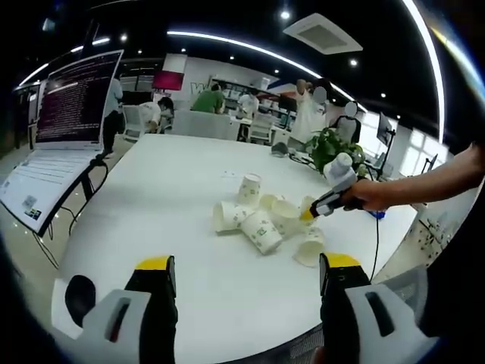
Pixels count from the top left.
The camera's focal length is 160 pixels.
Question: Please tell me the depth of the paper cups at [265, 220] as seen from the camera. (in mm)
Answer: 350

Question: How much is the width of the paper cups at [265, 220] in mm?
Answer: 63

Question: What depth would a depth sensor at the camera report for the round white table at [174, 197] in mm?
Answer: 445

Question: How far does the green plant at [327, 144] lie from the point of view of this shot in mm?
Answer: 774

